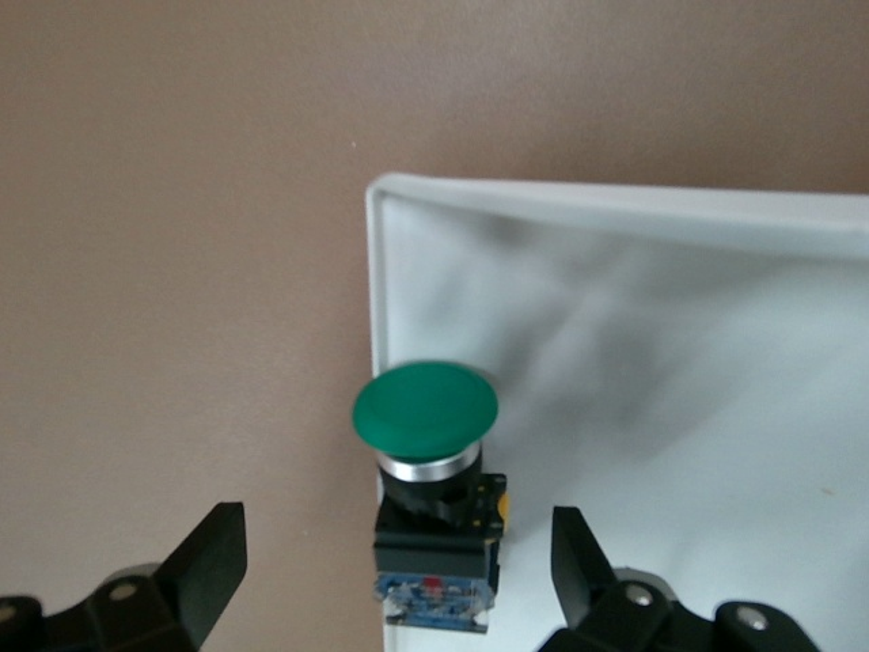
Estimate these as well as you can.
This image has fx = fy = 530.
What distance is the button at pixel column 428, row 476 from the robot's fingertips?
about 37 millimeters
